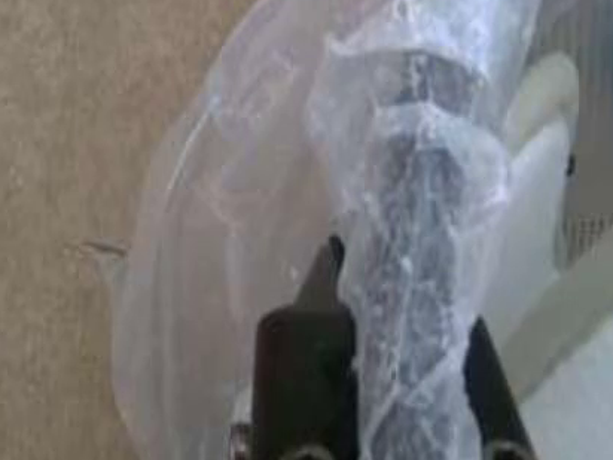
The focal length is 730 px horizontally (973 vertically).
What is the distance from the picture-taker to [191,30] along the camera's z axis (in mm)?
489

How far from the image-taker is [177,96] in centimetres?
47.3

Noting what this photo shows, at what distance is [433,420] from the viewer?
9.9cm

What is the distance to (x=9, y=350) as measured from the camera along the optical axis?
40.6 centimetres

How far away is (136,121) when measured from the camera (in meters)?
0.463

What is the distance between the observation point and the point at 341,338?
118mm

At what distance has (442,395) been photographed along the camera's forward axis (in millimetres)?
100

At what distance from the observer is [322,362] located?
4.53 inches

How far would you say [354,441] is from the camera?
0.350 ft

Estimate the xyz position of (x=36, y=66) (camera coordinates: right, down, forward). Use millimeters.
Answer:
(-170, -77, 463)

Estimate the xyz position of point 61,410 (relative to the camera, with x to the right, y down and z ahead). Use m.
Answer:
(-0.137, 0.075, 0.401)
